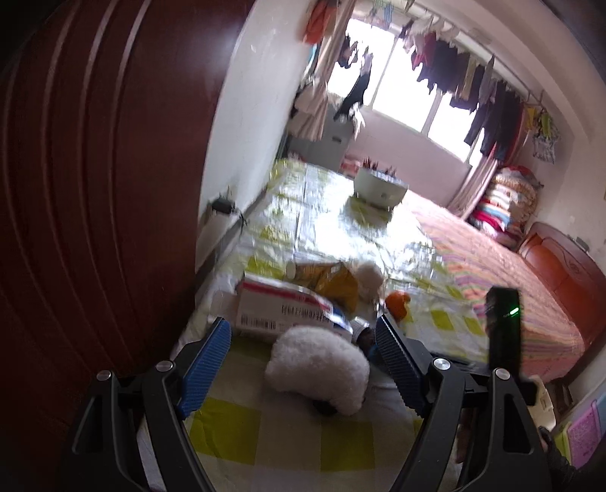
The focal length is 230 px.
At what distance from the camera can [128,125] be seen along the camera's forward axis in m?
0.096

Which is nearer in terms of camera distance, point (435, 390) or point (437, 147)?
point (435, 390)

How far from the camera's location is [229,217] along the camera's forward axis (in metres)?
0.991

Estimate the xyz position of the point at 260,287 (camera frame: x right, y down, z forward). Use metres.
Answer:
(-0.042, 0.031, 0.231)

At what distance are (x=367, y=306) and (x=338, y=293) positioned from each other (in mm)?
73

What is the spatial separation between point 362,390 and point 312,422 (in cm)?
5.6

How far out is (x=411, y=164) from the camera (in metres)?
2.554

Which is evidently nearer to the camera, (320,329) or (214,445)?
(214,445)

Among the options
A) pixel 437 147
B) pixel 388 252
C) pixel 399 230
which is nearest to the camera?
pixel 388 252

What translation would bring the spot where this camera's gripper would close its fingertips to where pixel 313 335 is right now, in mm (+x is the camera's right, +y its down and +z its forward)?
(10, 38, 76)

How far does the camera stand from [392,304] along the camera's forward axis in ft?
1.115

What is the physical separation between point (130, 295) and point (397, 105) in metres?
3.030

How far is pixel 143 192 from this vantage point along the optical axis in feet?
0.464

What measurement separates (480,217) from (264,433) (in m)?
3.253

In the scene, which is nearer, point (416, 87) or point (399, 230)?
point (399, 230)

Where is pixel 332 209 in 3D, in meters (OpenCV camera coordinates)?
(0.082, -0.131, 0.635)

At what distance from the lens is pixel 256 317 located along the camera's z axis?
0.223 m

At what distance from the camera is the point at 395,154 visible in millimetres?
2521

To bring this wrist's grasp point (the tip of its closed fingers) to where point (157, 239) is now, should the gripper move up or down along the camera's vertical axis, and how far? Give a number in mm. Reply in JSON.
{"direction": "up", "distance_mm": 51}

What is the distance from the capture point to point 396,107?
2.201 m

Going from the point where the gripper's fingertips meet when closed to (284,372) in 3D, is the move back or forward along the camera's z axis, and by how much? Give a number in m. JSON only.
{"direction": "forward", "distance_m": 0.046}

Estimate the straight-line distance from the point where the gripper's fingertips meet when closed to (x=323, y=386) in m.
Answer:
0.090

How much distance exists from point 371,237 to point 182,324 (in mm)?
468

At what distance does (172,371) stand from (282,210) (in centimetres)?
47.8

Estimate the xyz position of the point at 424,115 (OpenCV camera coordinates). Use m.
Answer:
(1.511, -1.754, 2.205)

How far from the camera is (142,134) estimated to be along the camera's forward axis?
0.112 metres

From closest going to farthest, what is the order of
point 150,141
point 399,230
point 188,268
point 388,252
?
point 150,141
point 188,268
point 388,252
point 399,230
